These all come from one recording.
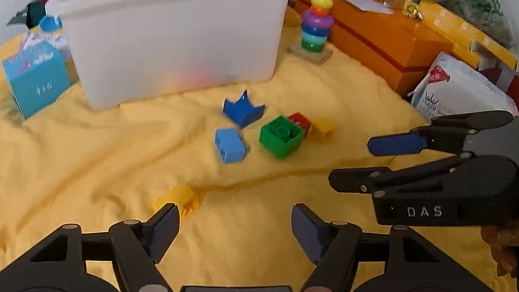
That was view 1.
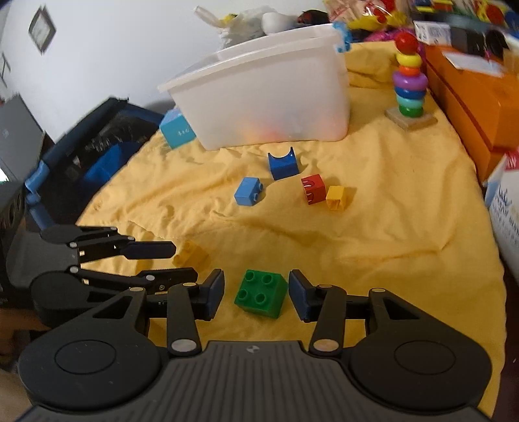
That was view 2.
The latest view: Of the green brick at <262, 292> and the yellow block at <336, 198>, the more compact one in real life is the yellow block.
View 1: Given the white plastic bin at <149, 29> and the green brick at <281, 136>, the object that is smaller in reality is the green brick.
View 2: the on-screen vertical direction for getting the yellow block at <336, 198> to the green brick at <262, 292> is down
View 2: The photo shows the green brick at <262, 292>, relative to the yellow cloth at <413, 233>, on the left.
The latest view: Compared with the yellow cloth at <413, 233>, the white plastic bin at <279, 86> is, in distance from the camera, farther.
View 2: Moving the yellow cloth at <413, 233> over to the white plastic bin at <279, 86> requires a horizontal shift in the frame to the left.
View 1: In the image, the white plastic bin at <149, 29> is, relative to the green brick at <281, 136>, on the left.
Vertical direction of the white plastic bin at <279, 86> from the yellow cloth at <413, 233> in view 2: up
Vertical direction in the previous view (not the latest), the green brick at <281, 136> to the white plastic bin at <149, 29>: up.
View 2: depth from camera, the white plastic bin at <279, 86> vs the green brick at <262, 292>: farther
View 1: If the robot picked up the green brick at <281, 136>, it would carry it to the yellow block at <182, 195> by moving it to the left in the frame.
